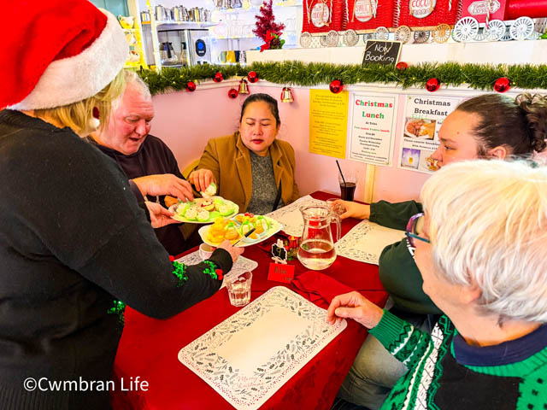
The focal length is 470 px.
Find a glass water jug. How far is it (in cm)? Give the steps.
Location: (318, 237)
Edge pixels: (316, 270), (320, 205)
Size in pixels = √((320 − 316)² + (270 − 205)²) = 65 px
Actual size ≈ 21.8 cm
Distance = focal length × actual size ÷ size in pixels = 470 × 21.8 ÷ 65 = 157.6 cm
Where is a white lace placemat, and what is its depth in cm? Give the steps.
Location: (235, 268)
Edge pixels: (177, 259), (255, 268)
Size in pixels = √((255 − 177)² + (268 − 259)²) = 79 px
Actual size ≈ 27.1 cm
Distance = focal length × actual size ÷ size in pixels = 470 × 27.1 ÷ 79 = 161.2 cm
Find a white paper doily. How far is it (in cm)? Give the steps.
Location: (367, 242)
Edge pixels: (336, 250), (403, 231)
Size in pixels = √((403 − 336)² + (250 − 231)²) = 70 px
Actual size ≈ 26.6 cm
Distance = focal length × actual size ÷ size in pixels = 470 × 26.6 ÷ 70 = 178.6 cm
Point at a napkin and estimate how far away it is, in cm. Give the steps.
Location: (319, 287)
Edge pixels: (291, 282), (354, 289)
Size in pixels = √((354 − 291)² + (289 − 282)²) = 63 px
Actual size ≈ 19.6 cm
Distance = focal length × actual size ÷ size in pixels = 470 × 19.6 ÷ 63 = 146.2 cm
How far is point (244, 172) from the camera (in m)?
2.272
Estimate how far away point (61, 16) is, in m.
0.992
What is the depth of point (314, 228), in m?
1.535
